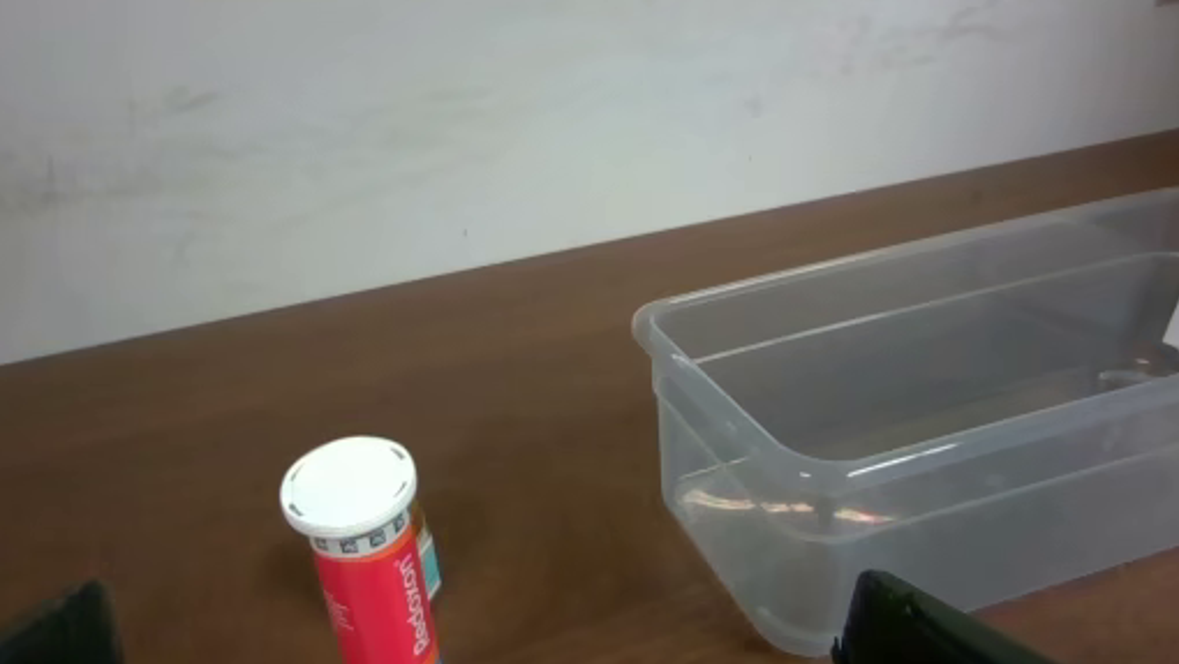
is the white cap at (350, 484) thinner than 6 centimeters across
yes
